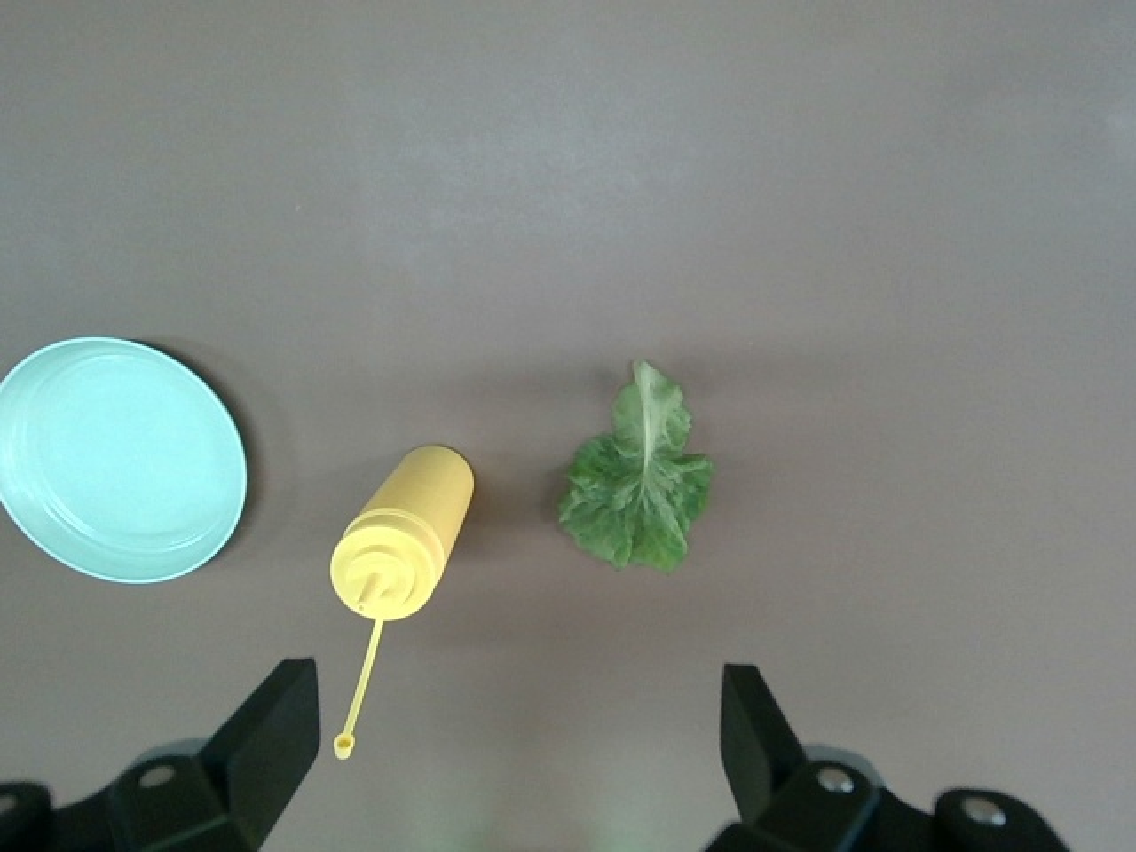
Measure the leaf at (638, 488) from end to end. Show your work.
Physical size: about 14.4 cm
Opposite edges: (604, 558), (682, 401)
Size in the image = sqrt((682 - 604)^2 + (558 - 401)^2) = 175 px
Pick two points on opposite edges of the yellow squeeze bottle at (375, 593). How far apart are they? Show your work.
Physical size: about 5.3 cm
Opposite edges: (330, 570), (412, 612)
Size in the image = sqrt((412 - 330)^2 + (612 - 570)^2) = 92 px
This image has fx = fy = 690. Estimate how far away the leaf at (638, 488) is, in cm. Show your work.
Distance from the camera = focal length * physical size / size in the image = 690 * 14.4 / 175 = 56.8 cm
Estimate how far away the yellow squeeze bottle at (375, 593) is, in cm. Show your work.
Distance from the camera = focal length * physical size / size in the image = 690 * 5.3 / 92 = 39.8 cm
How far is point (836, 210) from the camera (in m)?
0.51
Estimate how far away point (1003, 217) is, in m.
0.51
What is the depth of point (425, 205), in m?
0.50
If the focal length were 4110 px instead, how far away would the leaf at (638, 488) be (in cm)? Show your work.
Distance from the camera = focal length * physical size / size in the image = 4110 * 14.4 / 175 = 338.2 cm
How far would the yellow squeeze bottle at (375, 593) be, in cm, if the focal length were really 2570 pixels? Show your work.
Distance from the camera = focal length * physical size / size in the image = 2570 * 5.3 / 92 = 148.1 cm
